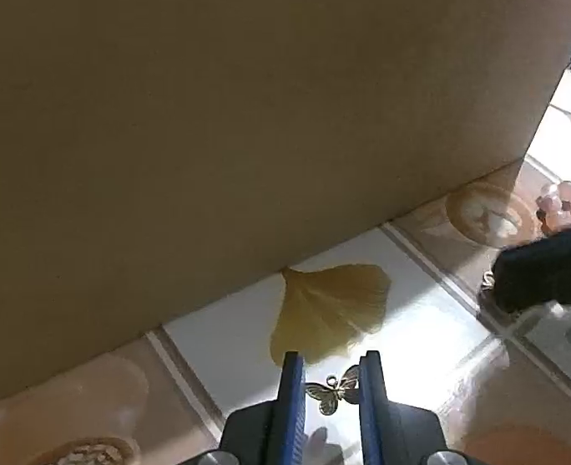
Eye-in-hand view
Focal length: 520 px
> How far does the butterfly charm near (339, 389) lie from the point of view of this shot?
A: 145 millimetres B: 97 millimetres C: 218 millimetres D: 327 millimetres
A
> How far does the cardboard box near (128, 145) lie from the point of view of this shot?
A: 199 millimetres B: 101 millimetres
B
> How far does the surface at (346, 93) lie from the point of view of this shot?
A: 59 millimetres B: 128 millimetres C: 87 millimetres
B
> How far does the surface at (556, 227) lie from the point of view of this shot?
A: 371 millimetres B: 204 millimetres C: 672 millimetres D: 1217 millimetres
B
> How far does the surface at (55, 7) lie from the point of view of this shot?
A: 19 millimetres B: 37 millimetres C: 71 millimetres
C
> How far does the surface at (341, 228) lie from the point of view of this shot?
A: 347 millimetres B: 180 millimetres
B
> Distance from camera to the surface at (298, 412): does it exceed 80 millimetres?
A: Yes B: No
A
